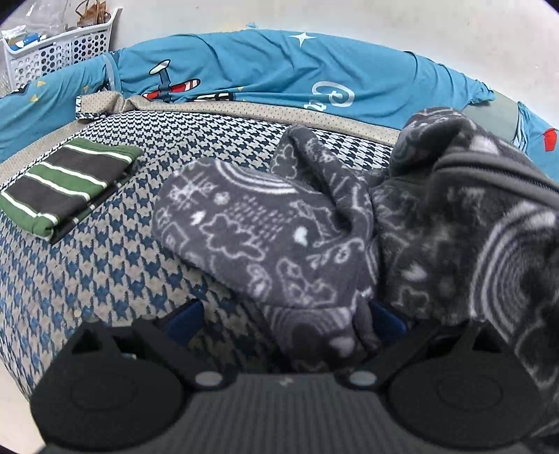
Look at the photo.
Which is closer: the point at (102, 338), the point at (419, 87)?
Answer: the point at (102, 338)
If I drew a straight line from the point at (102, 338) to the point at (123, 134), how long would it be?
Answer: 0.446 meters
Estimate, in the real 3D scene, the distance from the point at (76, 291) to the point at (153, 334).
Answer: 0.158 meters
